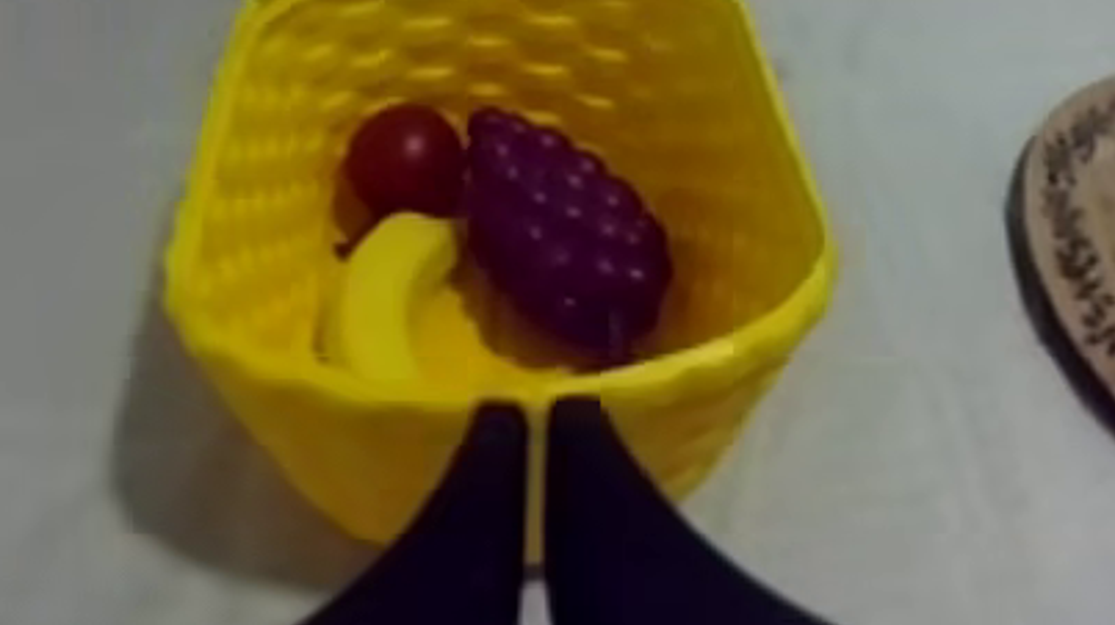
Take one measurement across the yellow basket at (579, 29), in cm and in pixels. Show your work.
Real size ≈ 19.0 cm
Edges: (167, 276), (807, 174)
Apparent size = √((807 − 167)² + (276 − 174)²) = 648 px
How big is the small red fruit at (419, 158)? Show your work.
Real size ≈ 4.9 cm
Edges: (344, 162), (463, 157)
Apparent size = √((463 − 344)² + (162 − 157)²) = 119 px
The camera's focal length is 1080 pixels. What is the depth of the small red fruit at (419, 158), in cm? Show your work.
Distance from the camera = focal length × real size ÷ apparent size = 1080 × 4.9 ÷ 119 = 44.5 cm
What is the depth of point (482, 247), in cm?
41.2
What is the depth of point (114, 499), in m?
0.357
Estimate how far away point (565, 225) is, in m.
0.390
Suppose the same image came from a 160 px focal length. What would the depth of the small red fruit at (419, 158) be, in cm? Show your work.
Distance from the camera = focal length × real size ÷ apparent size = 160 × 4.9 ÷ 119 = 6.6 cm
